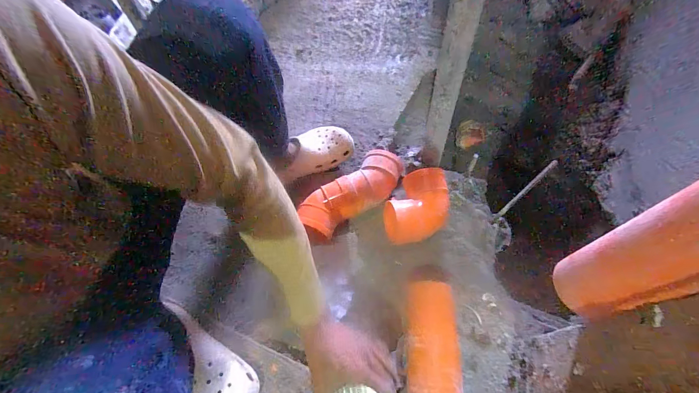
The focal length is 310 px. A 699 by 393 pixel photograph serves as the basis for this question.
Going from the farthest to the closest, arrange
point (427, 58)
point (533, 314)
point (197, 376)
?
point (427, 58), point (533, 314), point (197, 376)

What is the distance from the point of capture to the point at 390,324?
0.568 meters

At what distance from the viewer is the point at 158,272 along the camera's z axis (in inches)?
12.90

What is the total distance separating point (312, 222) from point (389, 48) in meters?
0.706

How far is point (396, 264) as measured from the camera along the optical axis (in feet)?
2.087

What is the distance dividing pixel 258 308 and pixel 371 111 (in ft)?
1.897

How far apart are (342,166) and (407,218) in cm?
21.4

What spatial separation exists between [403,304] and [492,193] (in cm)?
40.1

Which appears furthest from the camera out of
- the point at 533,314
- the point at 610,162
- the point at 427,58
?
the point at 427,58

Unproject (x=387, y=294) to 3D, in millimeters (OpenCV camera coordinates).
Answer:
(74, 190, 604)

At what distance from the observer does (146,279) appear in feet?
1.056

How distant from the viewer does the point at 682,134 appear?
1.994ft

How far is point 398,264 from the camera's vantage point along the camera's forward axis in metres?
0.635

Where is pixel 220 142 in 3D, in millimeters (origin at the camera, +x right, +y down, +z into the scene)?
(-122, -51, 295)

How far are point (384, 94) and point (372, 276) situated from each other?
21.16 inches

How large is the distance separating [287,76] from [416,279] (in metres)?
0.715

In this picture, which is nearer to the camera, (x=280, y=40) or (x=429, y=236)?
(x=429, y=236)

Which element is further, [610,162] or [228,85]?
[610,162]

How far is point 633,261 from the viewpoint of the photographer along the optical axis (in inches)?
11.70

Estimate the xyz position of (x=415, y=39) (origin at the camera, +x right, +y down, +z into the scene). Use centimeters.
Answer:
(21.9, -52.0, 103.3)

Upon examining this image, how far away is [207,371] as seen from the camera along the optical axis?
0.485 metres

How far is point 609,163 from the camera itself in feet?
2.280

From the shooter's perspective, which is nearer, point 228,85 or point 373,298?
point 228,85
